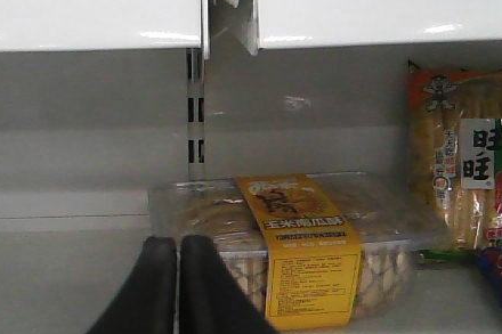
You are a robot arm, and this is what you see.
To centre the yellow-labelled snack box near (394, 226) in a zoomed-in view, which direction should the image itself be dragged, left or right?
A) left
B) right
A
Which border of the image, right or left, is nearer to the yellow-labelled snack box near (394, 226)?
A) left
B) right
B
